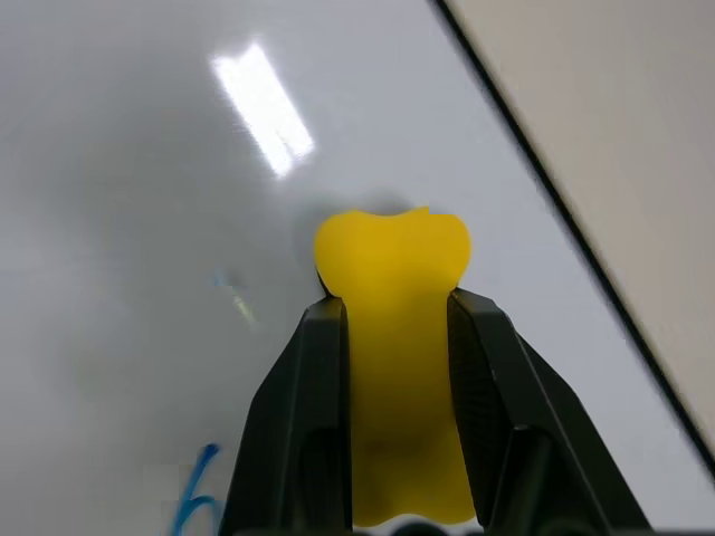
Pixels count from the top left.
point (534, 213)–the yellow eraser near (392, 334) distance = 2.1 in
the yellow eraser near (392, 334) depth (from camera) = 3.6 in
depth at point (554, 396) = 2.6 in
